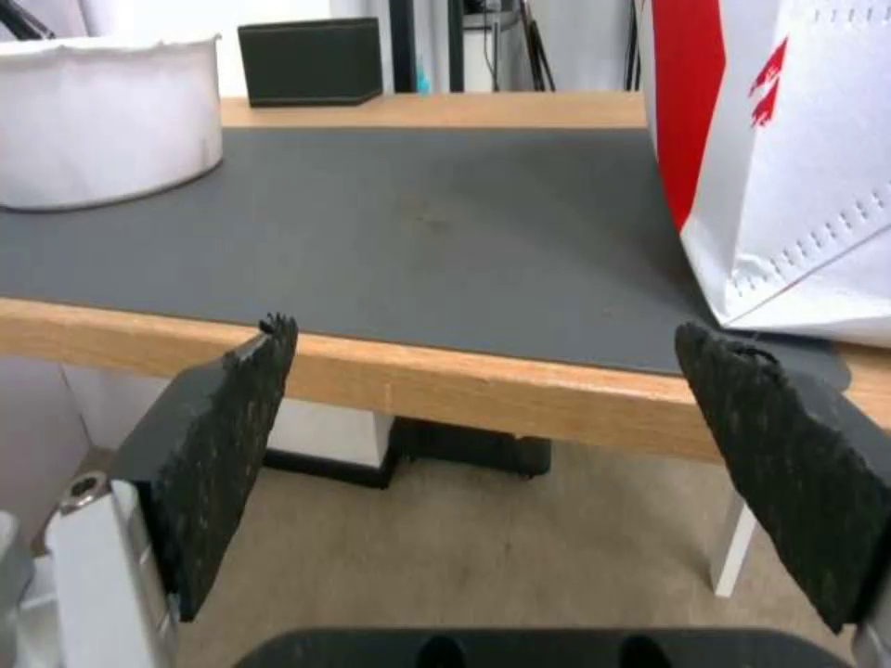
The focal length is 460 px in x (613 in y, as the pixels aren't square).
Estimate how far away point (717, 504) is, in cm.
113.5
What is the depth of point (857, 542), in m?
0.073
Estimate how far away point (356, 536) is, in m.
1.112
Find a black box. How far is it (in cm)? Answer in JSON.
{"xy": [304, 63], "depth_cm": 72.9}
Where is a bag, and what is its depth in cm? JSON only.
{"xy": [768, 91], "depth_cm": 17.9}
